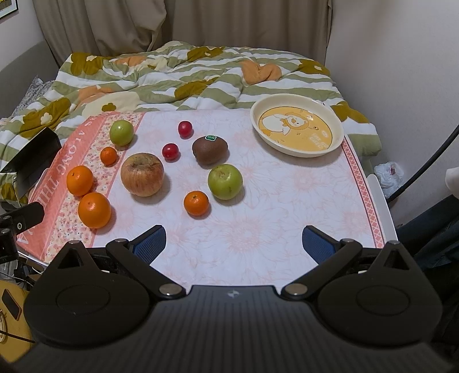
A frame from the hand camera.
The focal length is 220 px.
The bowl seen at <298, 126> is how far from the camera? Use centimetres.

Roughly 44.4 centimetres.

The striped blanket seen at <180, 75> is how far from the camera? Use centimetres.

Roughly 97.4 centimetres.

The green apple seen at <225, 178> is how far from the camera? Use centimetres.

Roughly 31.0 centimetres.

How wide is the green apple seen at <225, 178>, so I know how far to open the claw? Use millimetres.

Maybe 51 millimetres.

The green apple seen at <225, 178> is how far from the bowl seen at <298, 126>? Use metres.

0.233 metres or so.

